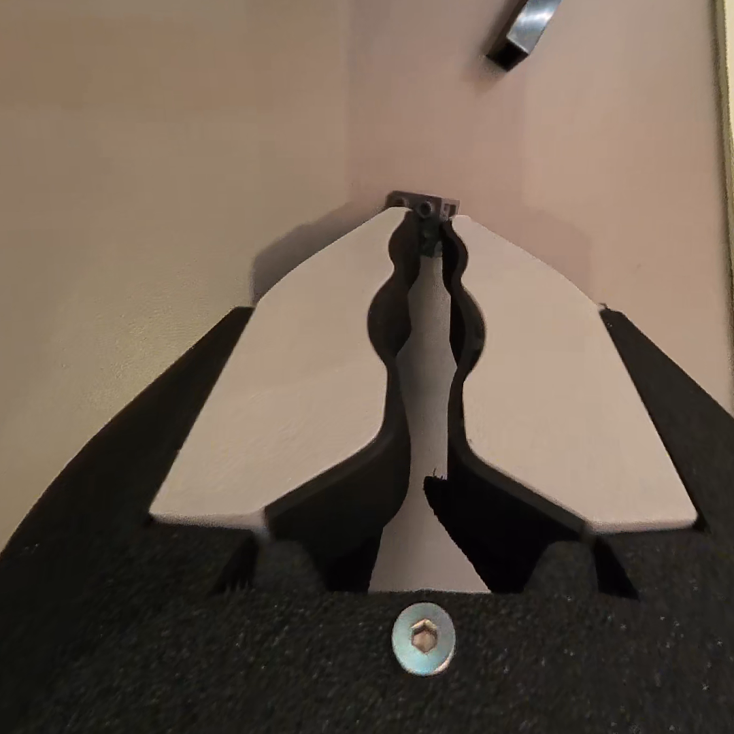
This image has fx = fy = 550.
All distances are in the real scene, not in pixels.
The distance separating the point at (360, 434) and the point at (310, 646) is roughly 0.026 metres.
The image puts the point at (641, 515) at a depth of 0.065 metres.
Weighing the point at (253, 383) against the point at (310, 646) for camera distance, the nearer is the point at (310, 646).
The point at (401, 520) is farther from the camera than the point at (360, 434) by 0.092 metres.
